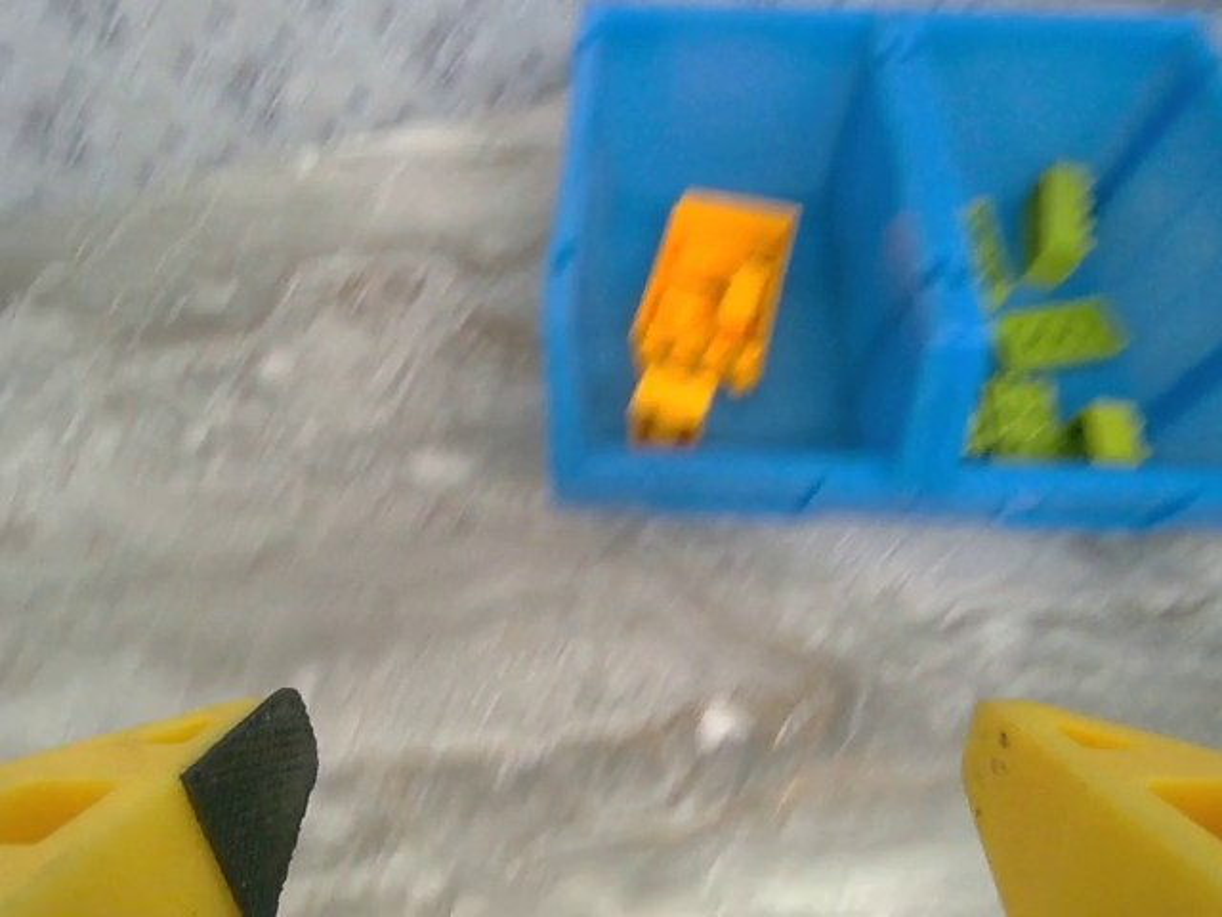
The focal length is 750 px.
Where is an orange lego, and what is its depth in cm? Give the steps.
Location: (707, 316)
Edges: (640, 304), (770, 334)
Size in pixels = √((770 − 640)² + (334 − 304)²) = 133 px
Physical size ≈ 6.8 cm
Distance from the camera = focal length × physical size ÷ size in pixels = 750 × 6.8 ÷ 133 = 38.3 cm
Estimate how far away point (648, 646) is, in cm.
32.9
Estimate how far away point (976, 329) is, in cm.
27.1
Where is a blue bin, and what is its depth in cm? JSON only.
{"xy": [881, 119], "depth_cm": 34.8}
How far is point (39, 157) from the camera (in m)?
0.445
